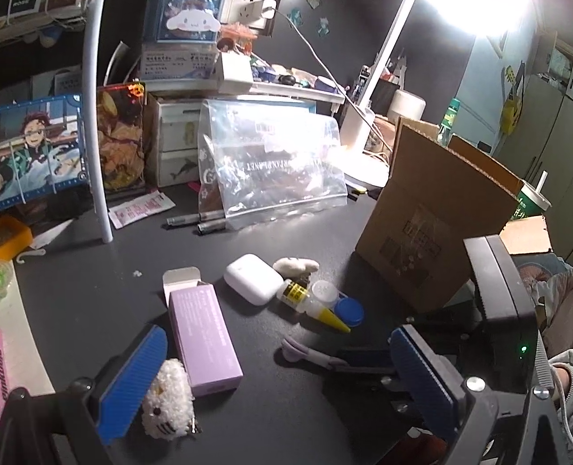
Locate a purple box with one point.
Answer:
[204, 343]

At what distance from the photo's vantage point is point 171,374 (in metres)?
0.15

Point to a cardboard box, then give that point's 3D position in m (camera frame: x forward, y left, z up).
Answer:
(431, 218), at (0.248, -0.147, 0.015)

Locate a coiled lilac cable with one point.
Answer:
(302, 352)

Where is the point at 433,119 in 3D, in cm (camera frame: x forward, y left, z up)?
(62.1, -39.9, 31.3)

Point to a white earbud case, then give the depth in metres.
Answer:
[253, 278], 0.249 metres

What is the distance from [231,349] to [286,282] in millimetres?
90

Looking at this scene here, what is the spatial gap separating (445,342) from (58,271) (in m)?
0.37

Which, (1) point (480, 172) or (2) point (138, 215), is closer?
(1) point (480, 172)

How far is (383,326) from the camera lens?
0.26 metres

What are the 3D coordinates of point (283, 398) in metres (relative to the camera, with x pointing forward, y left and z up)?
(0.183, 0.002, -0.129)

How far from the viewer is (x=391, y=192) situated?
0.28 m

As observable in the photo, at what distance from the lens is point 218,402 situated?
16.9 cm

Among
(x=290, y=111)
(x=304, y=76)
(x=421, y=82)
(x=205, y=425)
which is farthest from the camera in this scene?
(x=421, y=82)

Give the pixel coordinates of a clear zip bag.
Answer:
(271,161)

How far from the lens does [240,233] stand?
0.33 metres

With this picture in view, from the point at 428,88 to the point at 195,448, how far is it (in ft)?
2.80

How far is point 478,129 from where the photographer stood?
1129mm

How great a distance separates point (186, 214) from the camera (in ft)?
1.08

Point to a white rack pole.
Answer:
(89, 94)

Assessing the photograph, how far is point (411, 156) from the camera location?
24.0cm

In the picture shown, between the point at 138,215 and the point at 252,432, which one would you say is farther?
the point at 138,215

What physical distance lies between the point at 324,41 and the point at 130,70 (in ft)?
1.50
